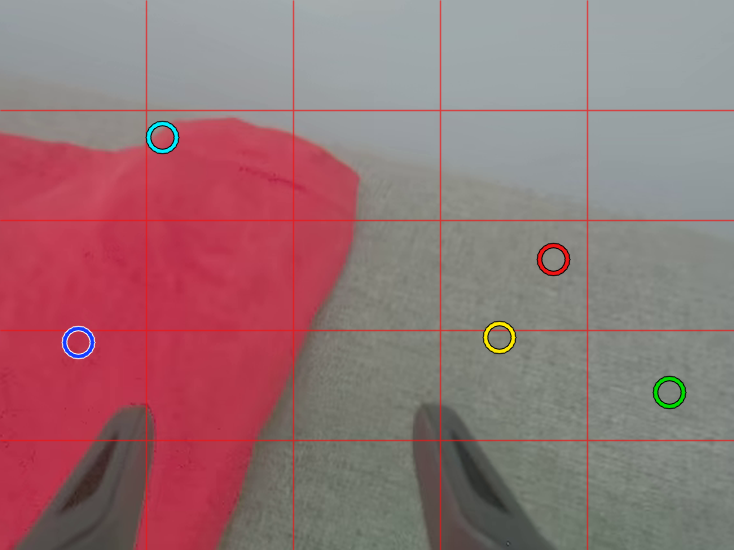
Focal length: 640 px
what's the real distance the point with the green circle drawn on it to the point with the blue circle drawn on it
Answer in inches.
7.3 in
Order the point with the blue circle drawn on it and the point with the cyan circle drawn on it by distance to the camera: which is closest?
The point with the blue circle drawn on it
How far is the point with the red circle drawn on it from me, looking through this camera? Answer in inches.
9.1 in
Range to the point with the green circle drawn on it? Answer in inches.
8.1 in
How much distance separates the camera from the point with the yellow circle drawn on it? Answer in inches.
8.3 in
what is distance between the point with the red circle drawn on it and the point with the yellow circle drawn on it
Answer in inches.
1.5 in
